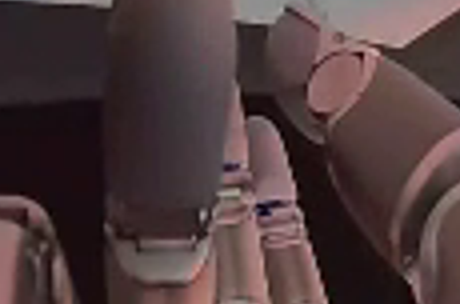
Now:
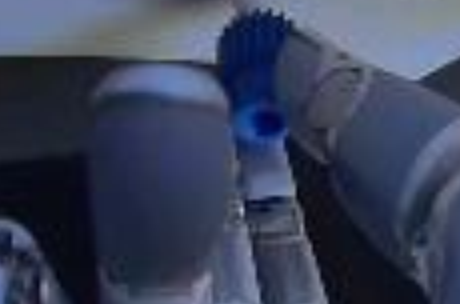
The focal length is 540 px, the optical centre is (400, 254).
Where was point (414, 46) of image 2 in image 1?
[398, 19]
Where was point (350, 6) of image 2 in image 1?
out of view
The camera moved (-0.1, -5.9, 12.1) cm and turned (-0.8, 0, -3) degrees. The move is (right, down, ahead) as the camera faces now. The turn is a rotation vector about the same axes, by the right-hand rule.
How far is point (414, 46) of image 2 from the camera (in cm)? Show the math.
Same point in image 1: (398, 19)
Lens distortion: too large to triangulate
Estimated depth ≈ 23.0 cm
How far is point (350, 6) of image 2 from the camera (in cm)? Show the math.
Same point in image 1: out of view, so can't triangulate
Estimated depth ≈ 16.8 cm
